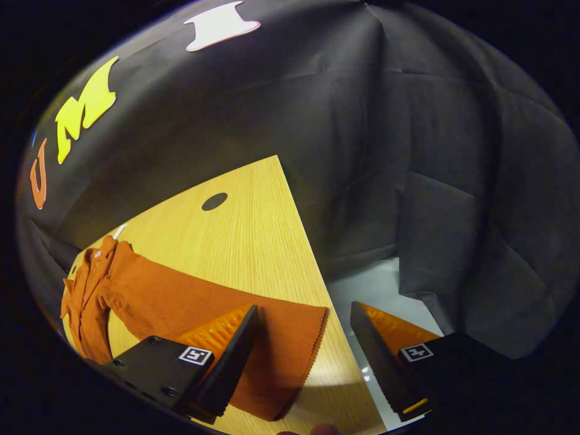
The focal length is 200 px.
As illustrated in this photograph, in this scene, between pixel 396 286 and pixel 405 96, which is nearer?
pixel 405 96

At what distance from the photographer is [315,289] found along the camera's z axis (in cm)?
15.6

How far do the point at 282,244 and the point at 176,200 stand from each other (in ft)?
1.241

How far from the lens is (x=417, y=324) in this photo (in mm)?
562

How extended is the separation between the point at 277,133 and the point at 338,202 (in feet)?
0.943

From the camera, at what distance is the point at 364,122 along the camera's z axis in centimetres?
43.9

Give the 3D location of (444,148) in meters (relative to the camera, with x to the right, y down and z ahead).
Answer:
(0.402, -0.212, 0.363)

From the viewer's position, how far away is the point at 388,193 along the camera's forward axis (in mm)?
572

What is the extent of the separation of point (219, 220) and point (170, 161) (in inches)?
11.57

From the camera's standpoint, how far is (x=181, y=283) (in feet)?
0.654

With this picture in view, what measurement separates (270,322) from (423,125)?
594 mm

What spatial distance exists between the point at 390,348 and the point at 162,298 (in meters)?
0.240

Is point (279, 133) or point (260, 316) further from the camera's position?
point (279, 133)

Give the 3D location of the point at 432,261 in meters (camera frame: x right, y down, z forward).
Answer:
(0.497, 0.173, 0.535)

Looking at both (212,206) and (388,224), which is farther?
(388,224)

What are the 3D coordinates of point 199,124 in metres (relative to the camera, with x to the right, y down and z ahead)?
(-0.222, -0.254, 0.381)

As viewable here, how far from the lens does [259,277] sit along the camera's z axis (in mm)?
184

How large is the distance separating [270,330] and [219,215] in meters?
0.231

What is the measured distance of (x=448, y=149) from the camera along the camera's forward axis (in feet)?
1.152

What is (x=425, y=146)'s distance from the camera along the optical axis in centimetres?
41.6

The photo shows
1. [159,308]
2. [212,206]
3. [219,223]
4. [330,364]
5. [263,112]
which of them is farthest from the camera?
[263,112]

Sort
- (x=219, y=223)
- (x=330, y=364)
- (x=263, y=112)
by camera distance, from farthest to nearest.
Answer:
1. (x=263, y=112)
2. (x=219, y=223)
3. (x=330, y=364)

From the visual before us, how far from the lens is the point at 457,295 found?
0.444 meters
